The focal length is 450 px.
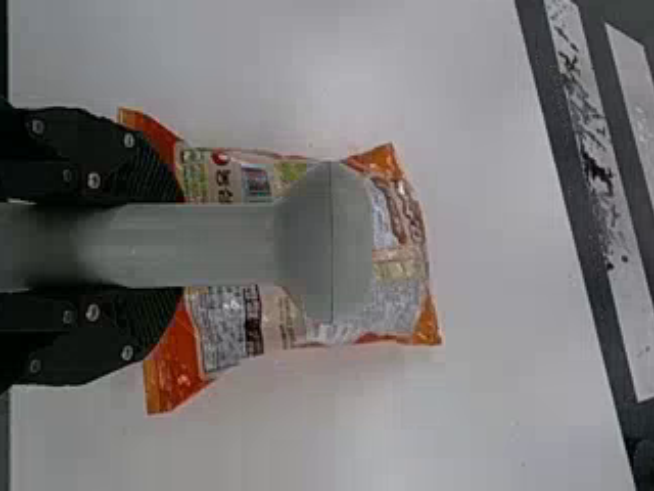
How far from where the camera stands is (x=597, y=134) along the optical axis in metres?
2.465

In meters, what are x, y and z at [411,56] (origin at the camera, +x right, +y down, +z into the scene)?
(0.092, -0.205, 0.480)

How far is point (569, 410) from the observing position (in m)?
0.485

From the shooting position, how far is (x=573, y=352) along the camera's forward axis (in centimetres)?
51.3

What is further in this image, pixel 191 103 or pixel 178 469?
pixel 191 103

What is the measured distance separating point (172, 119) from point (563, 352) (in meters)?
0.471

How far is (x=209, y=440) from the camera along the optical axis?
0.911ft

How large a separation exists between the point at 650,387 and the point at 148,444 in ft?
8.463

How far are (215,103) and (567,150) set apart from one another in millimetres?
2311

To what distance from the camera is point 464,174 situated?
48.1 centimetres

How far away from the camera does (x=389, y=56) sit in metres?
0.460

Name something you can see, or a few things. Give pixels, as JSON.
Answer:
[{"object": "scanner", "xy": [332, 246]}]

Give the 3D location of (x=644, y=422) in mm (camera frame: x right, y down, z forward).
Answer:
(1458, 813, 2040)

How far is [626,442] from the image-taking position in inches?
75.64

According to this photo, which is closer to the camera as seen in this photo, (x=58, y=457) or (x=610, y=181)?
(x=58, y=457)

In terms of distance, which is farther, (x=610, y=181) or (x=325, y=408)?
(x=610, y=181)

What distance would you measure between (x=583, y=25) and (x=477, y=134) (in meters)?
2.867

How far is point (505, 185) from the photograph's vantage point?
0.517 meters
